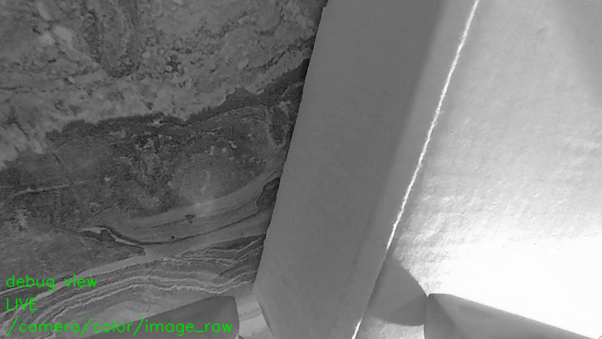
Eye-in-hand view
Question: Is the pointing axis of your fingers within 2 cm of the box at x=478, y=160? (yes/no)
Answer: No

